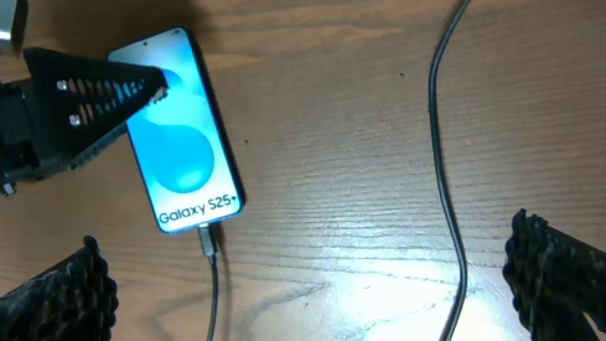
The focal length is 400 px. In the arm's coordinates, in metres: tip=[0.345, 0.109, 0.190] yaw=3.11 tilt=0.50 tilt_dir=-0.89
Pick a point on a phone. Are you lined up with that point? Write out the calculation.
Phone: pixel (176, 128)
Going straight down, the gripper lands at: (391, 160)
Gap right in the image ≈ -0.167 m
Gap up in the image ≈ 0.019 m
Image right, in the arm's axes = (cos(yaw), sin(yaw)) = (cos(3.11), sin(3.11)) = (-1.000, 0.032)
Image up, in the arm's axes = (-sin(yaw), cos(yaw)) = (-0.032, -1.000)
Move = gap right × image right + gap up × image up = -0.167 × (-1.000, 0.032) + 0.019 × (-0.032, -1.000) = (0.166, -0.024) m
Goal = tip + move = (0.345, 0.109) + (0.166, -0.024) = (0.511, 0.085) m
Length of the move = √(0.166² + (-0.024)²) = 0.168 m
Lined up (within 0.02 m)? 0.168 ≥ 0.02, so no
